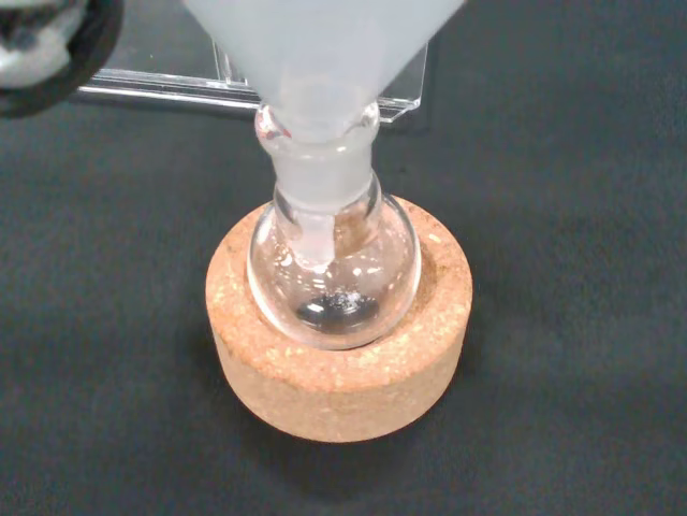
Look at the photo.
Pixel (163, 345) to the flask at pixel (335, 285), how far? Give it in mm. 81 millimetres
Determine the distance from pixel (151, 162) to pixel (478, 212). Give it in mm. 155 millimetres
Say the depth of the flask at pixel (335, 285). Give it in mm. 211 millimetres
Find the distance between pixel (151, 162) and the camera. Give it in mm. 314 millimetres
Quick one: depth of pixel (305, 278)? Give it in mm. 212 millimetres
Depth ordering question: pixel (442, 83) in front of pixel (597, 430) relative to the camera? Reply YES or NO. NO
